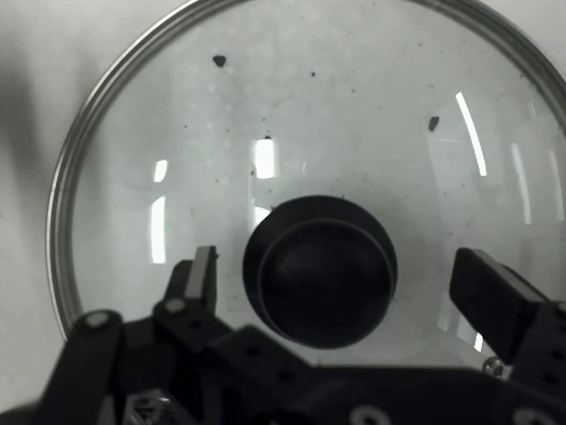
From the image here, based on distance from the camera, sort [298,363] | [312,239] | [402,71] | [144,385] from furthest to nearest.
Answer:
1. [402,71]
2. [312,239]
3. [144,385]
4. [298,363]

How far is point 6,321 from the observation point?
0.703ft

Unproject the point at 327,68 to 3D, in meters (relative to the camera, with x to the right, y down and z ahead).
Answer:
(0.020, -0.065, 0.197)

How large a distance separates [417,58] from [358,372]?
0.490 feet

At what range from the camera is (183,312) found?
111mm

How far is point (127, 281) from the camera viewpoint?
20.9 cm

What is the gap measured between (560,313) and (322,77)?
0.13 m

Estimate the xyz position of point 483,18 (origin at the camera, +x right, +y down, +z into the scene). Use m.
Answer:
(0.085, -0.082, 0.191)

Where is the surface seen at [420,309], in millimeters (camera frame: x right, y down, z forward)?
(64, 45, 207)

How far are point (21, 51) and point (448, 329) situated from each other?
0.24m

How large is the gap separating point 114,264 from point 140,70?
94 mm

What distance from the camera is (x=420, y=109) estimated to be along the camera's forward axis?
0.650 feet

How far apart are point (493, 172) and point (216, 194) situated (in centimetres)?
12.5

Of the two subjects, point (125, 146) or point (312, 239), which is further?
point (125, 146)

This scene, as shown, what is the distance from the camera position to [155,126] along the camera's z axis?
201 mm

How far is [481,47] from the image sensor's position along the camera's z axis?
19.5 centimetres

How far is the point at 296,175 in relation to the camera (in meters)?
0.20

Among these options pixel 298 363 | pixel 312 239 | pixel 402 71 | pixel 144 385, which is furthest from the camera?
pixel 402 71

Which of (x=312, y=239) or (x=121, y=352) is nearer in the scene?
(x=121, y=352)

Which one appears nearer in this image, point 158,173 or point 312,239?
point 312,239

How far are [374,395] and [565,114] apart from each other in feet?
0.55

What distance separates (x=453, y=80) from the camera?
0.20 meters

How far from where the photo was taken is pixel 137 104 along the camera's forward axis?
0.657 feet
